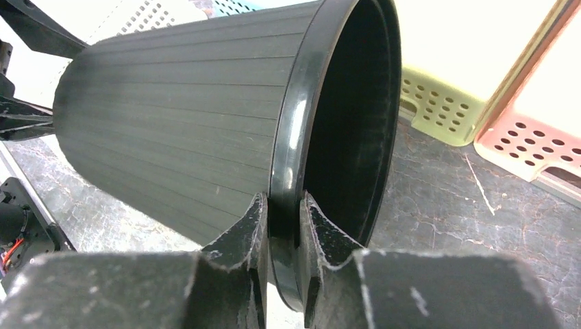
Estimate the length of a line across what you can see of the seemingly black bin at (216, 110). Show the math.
True size ≈ 30.2 cm
Opposite edges: (54, 123), (395, 121)
Size in pixels = √((395 - 54)² + (123 - 121)²) = 341 px
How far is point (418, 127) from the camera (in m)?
0.342
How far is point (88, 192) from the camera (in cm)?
46.4
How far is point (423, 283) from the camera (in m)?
0.032
